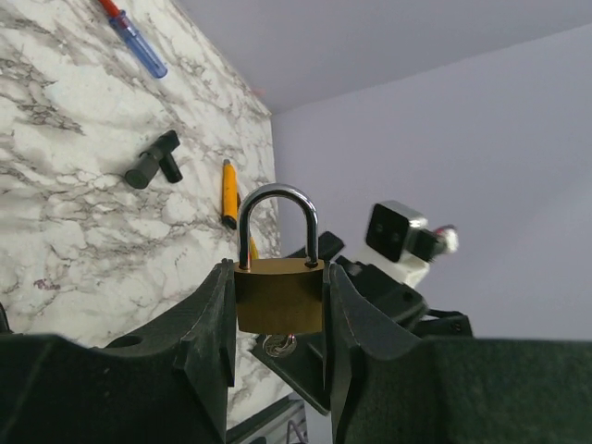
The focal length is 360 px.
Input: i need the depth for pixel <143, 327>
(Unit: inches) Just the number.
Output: 3.3
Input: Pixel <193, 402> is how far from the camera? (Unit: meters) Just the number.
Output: 0.075
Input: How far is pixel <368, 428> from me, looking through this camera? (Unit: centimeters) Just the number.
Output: 6.5
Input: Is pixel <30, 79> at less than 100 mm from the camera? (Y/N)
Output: N
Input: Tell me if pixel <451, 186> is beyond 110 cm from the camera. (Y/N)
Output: N
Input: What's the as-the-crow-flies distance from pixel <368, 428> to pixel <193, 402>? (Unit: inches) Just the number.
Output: 1.4
